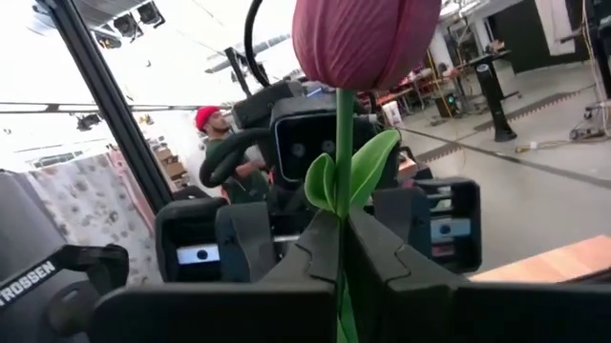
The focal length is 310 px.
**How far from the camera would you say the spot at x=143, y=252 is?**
2.83 meters

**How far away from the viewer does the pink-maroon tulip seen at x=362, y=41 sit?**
0.08 meters

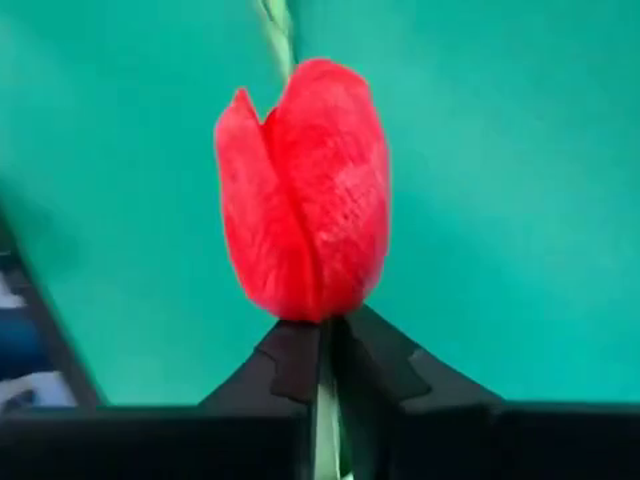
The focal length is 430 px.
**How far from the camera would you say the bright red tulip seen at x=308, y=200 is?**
0.08 meters

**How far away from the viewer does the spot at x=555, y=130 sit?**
0.22 meters

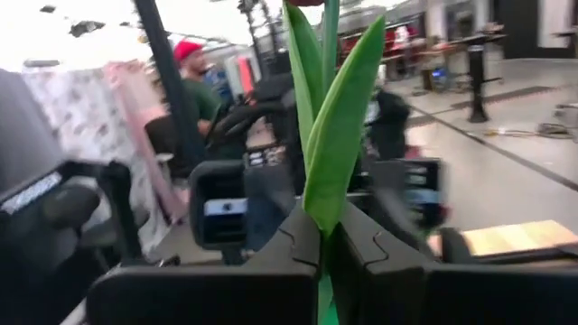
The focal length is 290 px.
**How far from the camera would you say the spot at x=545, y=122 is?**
3.26 meters

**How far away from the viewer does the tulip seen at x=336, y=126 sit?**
0.08 meters

